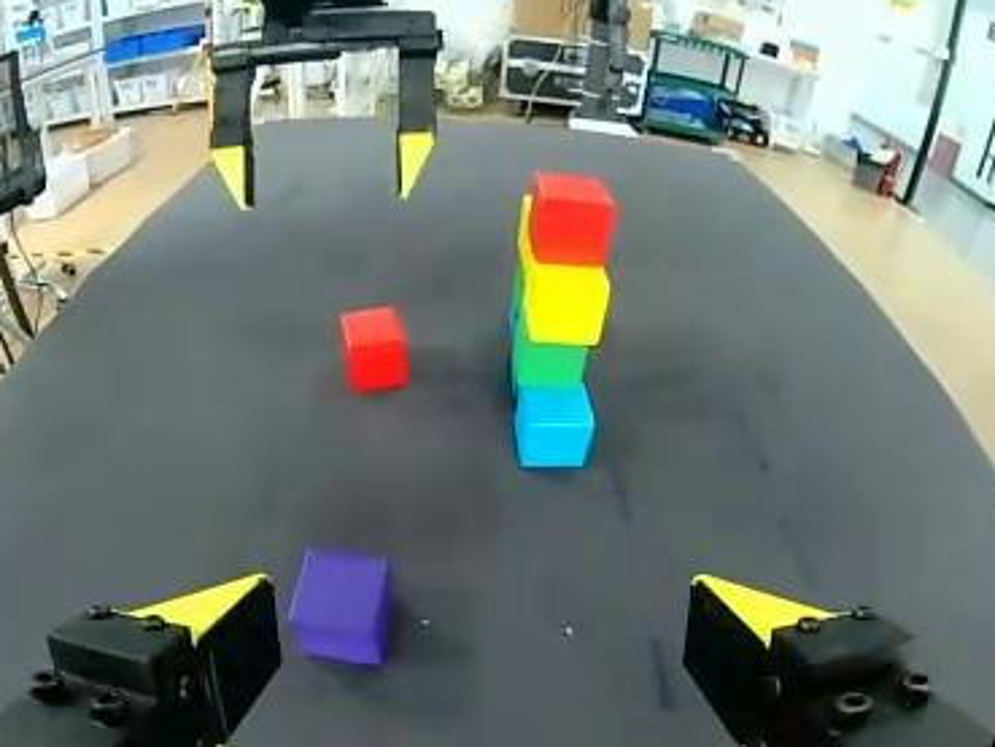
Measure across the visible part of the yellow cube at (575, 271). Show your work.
Real span ≈ 3.4 cm
Endpoints: (524, 271), (605, 271)
Span in the image = 605 − 524 = 81 px
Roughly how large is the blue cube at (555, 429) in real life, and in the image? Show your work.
Real span ≈ 3.6 cm
Endpoints: (555, 389), (555, 467)
Span in the image = 467 − 389 = 78 px
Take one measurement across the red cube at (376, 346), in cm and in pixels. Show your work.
Real span ≈ 4.1 cm
Endpoints: (372, 311), (381, 389)
Span in the image = √((381 − 372)² + (389 − 311)²) = 79 px
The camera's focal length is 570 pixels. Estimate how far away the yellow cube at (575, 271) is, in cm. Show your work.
Depth = focal length × real span ÷ span in the image = 570 × 3.4 ÷ 81 = 23.9 cm
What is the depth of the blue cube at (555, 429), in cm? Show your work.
Depth = focal length × real span ÷ span in the image = 570 × 3.6 ÷ 78 = 26.3 cm
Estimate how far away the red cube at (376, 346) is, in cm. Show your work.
Depth = focal length × real span ÷ span in the image = 570 × 4.1 ÷ 79 = 29.6 cm
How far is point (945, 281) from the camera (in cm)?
254.7
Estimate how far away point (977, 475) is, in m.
0.284
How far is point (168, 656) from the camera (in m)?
0.058
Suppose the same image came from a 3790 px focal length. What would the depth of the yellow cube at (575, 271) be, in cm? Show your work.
Depth = focal length × real span ÷ span in the image = 3790 × 3.4 ÷ 81 = 159.1 cm
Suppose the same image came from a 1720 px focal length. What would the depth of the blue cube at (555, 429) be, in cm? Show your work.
Depth = focal length × real span ÷ span in the image = 1720 × 3.6 ÷ 78 = 79.4 cm
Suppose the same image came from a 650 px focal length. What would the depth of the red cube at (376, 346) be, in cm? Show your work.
Depth = focal length × real span ÷ span in the image = 650 × 4.1 ÷ 79 = 33.7 cm
